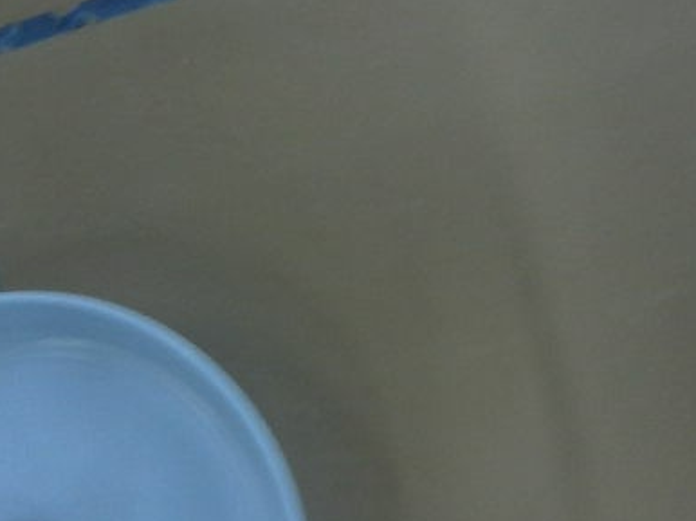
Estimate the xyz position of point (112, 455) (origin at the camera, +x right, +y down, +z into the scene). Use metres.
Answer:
(-0.083, 0.068, 0.303)

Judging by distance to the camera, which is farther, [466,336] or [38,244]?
[38,244]

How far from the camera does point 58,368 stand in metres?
0.304

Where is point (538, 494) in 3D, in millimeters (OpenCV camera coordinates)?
(64, 79, 288)

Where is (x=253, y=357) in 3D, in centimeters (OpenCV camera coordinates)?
(-3.3, 3.4, 30.0)

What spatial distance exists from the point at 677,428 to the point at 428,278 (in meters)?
0.097

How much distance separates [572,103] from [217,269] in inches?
5.51

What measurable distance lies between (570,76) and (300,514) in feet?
0.569

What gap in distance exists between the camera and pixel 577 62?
0.948 ft

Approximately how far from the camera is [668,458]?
28.3 centimetres

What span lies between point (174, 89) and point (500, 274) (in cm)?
13.7

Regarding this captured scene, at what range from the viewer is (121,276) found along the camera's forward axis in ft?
1.010

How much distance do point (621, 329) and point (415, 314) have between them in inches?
2.77

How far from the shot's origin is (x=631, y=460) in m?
0.284

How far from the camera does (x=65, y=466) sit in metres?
0.305

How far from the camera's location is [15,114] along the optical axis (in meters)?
0.315

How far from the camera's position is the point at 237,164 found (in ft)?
0.997

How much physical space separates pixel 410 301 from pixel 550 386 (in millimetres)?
56

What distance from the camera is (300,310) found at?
29.9cm

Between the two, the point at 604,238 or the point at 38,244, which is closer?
the point at 604,238
